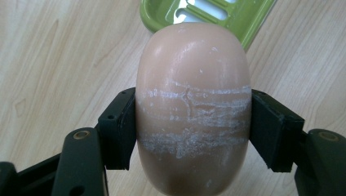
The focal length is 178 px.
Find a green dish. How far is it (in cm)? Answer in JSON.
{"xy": [245, 20], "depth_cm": 16.0}
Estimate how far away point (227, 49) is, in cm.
7.3
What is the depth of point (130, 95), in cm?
8.7
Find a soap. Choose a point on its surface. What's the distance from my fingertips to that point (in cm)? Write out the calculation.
Where the fingertips would meet: pixel (188, 101), depth ≈ 11.2 cm
Soap: pixel (193, 110), depth ≈ 7.1 cm
Forward = object depth - fingertip depth = 7.1 - 11.2 = -4.1 cm
Right of the fingertips ≈ -0.2 cm
Down from the fingertips ≈ 0.3 cm
Straight-line distance = √(forward² + right² + down²) = √((-4.1)² + (-0.2)² + 0.3²) = 4.1 cm
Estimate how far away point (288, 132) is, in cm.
6.5
